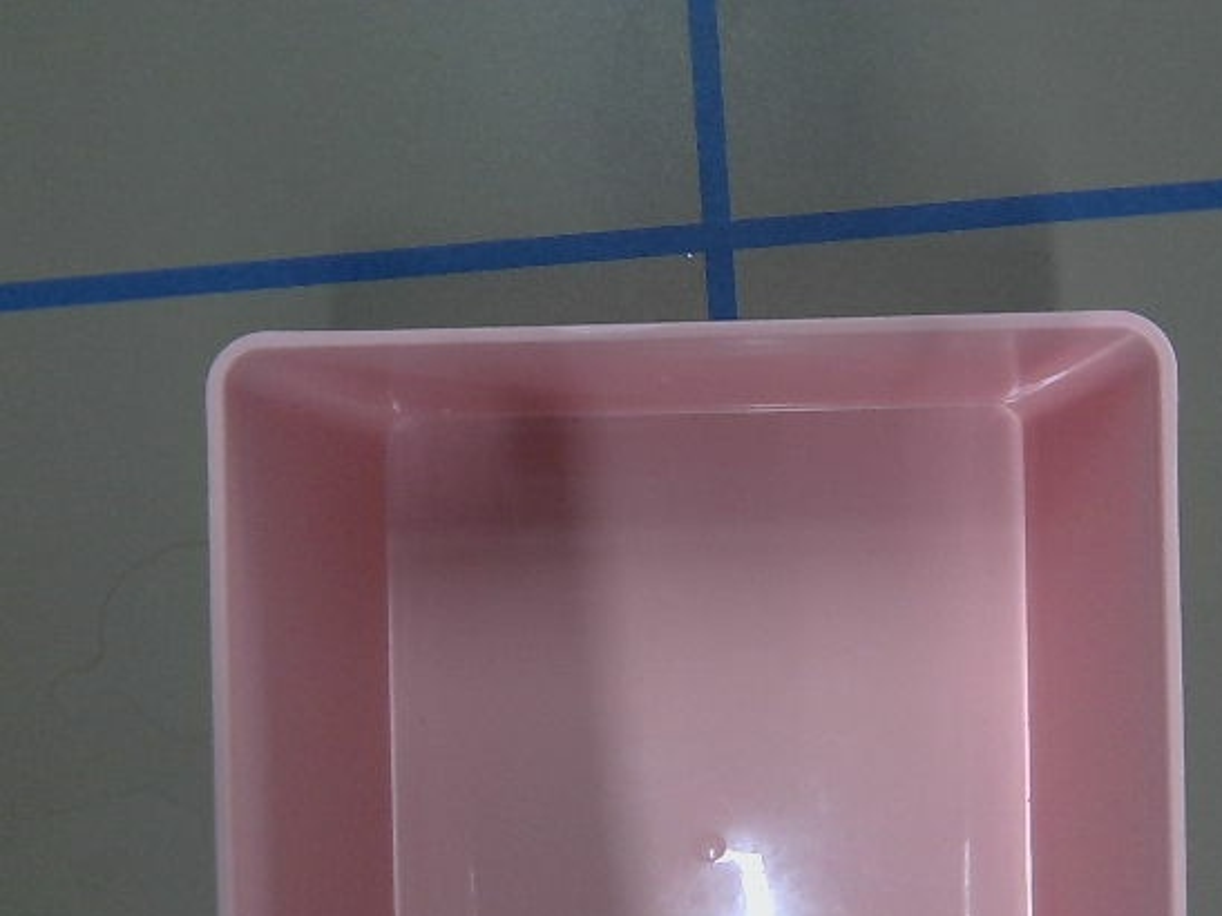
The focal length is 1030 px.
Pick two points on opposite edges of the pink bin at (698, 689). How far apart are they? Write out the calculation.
True span ~ 24.5 cm
Opposite edges: (218, 709), (1178, 690)
Span in pixels = sqrt((1178 - 218)**2 + (709 - 690)**2) = 960 px
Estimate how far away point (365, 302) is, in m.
0.368
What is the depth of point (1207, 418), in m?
0.360
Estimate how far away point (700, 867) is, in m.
0.362
